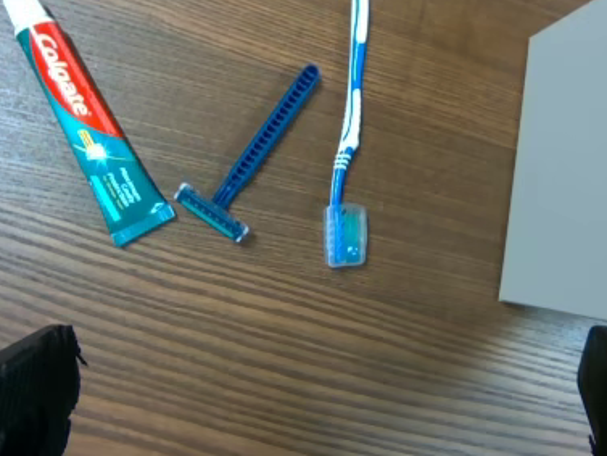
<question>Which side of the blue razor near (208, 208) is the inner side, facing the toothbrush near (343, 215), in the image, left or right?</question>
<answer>Right</answer>
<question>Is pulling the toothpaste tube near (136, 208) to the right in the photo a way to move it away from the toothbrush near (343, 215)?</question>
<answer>No</answer>
